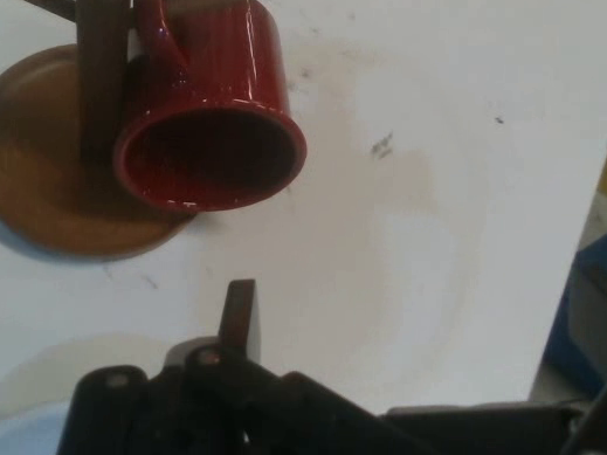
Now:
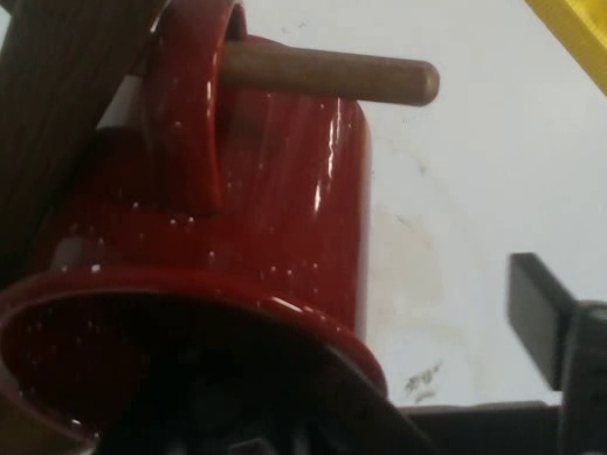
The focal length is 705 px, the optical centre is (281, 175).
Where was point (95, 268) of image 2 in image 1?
[148, 112]
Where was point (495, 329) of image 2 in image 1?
[429, 101]
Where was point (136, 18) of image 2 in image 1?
[121, 6]
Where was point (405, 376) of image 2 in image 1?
[370, 144]
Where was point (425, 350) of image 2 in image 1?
[380, 127]
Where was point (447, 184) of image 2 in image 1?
[375, 18]
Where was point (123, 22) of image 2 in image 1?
[117, 9]
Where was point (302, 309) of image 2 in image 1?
[230, 97]
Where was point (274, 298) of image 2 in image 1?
[218, 97]
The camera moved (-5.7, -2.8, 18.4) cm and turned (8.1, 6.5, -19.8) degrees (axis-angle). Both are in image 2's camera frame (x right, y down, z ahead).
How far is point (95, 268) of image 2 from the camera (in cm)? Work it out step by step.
Match in image 1: (148, 112)
Lens distortion: small
With the camera's turn undone = (148, 112) rotated by (-8.1, -6.5, 19.8) degrees = (79, 154)
Shift in y = 154 - 268 = -114 px
Pixels from centre = 154 - 175 = -21 px
Depth = (focal length * move down - pixels from centre * move ahead) / shift = (705 * (-2.8) - (-21) * 18.4) / (-114) = (-1974 - (-386.4)) / (-114) = -1587.6 / (-114) = 13.9 cm
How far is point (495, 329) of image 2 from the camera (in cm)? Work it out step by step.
Match in image 1: (429, 101)
Lens distortion: small
With the camera's turn undone = (429, 101) rotated by (-8.1, -6.5, 19.8) degrees = (347, 239)
Shift in x = 347 - 495 = -148 px
Pixels from centre = 347 - 281 = 66 px
Depth = (focal length * move right - pixels from centre * move ahead) / shift = (705 * (-5.7) - 66 * 18.4) / (-148) = (-4018.5 - 1214.4) / (-148) = -5232.9 / (-148) = 35.4 cm
